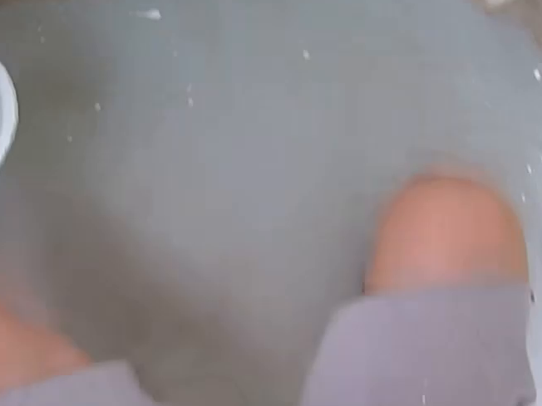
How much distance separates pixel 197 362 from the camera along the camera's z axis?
0.700 meters

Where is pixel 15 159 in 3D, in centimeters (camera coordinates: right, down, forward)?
(-37.5, -8.4, 70.1)

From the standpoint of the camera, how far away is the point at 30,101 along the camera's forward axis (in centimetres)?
71.7

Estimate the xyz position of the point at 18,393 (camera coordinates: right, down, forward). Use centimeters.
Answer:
(-19.6, 14.0, 34.1)

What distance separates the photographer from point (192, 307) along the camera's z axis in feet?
2.380

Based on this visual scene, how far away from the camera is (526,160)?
94.3 centimetres

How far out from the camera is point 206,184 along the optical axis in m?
0.770

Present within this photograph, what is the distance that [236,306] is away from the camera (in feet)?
2.444

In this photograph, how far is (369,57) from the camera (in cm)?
87.6

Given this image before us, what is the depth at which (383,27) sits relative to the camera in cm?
89.4

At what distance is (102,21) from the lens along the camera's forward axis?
0.756 metres
